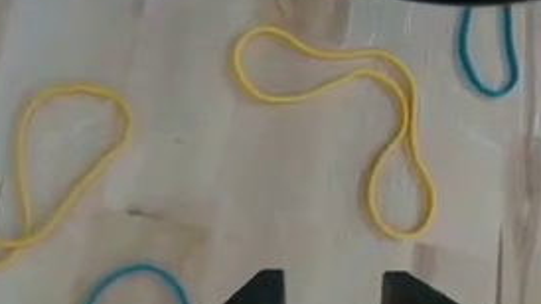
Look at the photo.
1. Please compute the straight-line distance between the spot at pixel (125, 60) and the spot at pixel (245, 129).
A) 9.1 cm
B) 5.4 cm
B) 5.4 cm
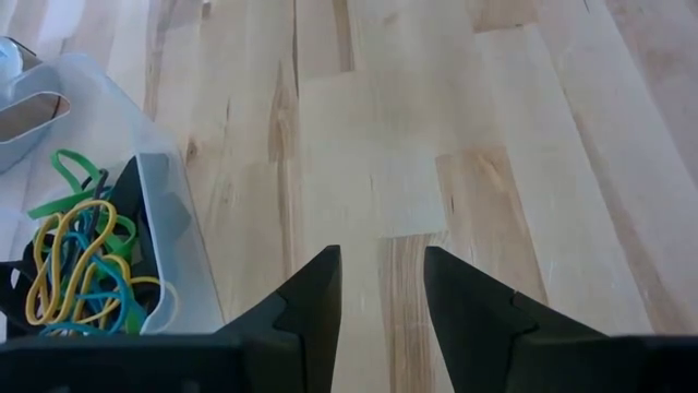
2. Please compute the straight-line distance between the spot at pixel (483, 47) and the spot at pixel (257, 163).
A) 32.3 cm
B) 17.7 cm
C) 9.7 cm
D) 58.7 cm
B) 17.7 cm
